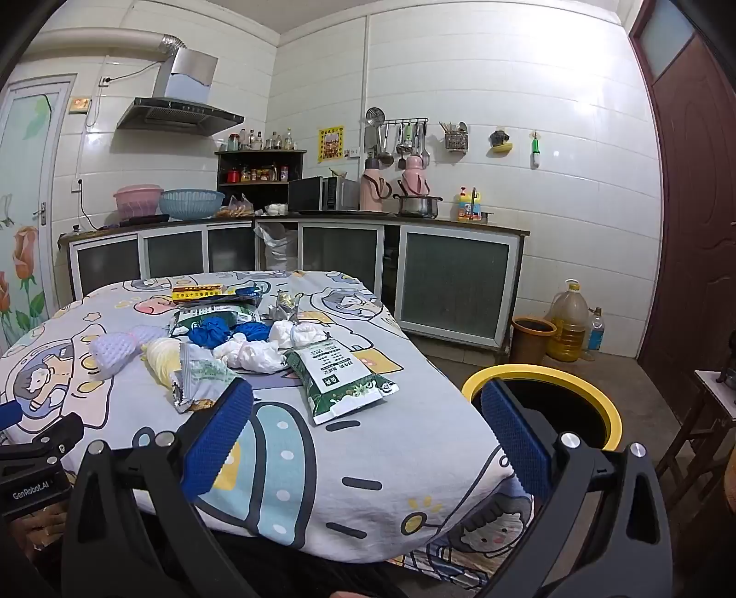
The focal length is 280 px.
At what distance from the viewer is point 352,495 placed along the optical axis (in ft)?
0.583

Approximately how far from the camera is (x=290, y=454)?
198 millimetres

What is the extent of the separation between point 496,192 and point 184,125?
2.422 meters

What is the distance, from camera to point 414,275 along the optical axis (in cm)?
150.1

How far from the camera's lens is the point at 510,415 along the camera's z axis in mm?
82

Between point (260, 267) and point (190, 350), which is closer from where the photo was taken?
point (190, 350)

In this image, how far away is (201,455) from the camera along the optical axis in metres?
0.064

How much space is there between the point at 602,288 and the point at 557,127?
1.158 m

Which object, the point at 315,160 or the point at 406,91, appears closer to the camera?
the point at 406,91

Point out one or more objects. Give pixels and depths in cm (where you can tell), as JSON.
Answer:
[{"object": "yellow-rimmed black bin", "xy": [543, 405]}, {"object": "brown door", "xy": [690, 207]}, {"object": "green packet", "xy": [343, 380], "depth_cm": 27.0}, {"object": "brown bucket", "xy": [534, 338], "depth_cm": 126.9}]

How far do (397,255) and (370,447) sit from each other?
138.1 cm

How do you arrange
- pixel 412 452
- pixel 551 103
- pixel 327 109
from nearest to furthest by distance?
1. pixel 412 452
2. pixel 551 103
3. pixel 327 109

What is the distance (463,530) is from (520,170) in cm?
198.0

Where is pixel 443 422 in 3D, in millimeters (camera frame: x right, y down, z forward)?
(75, 122, 255)

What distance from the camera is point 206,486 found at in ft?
0.203

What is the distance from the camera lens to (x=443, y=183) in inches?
72.10

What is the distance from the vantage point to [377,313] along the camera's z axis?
58.9cm

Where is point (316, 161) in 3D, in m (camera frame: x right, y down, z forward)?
(-0.448, -1.205, 2.245)
